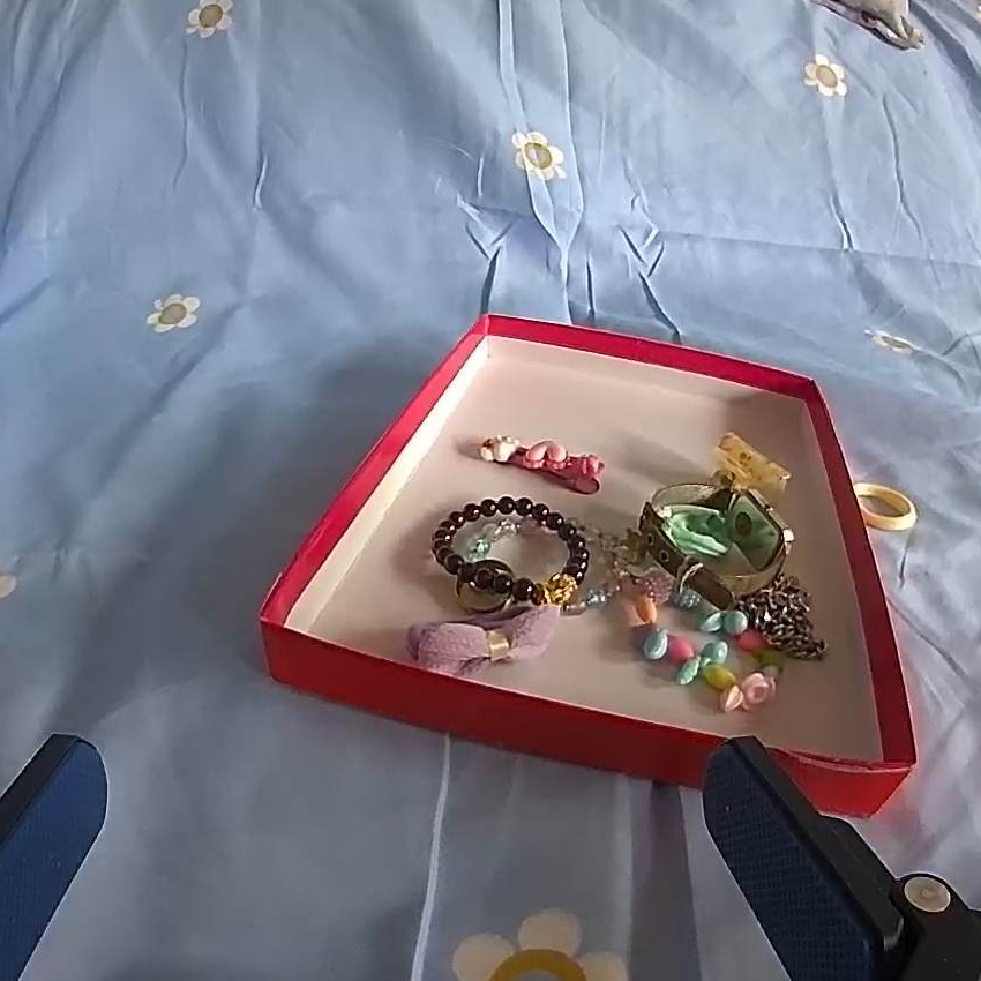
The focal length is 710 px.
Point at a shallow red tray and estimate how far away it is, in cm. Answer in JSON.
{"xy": [364, 501], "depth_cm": 28.9}
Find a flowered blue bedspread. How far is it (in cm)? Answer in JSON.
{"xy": [208, 240], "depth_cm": 56.5}
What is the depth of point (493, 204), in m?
0.528
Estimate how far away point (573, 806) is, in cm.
19.8
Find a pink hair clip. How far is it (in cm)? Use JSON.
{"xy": [544, 457], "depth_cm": 32.8}
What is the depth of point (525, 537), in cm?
29.3
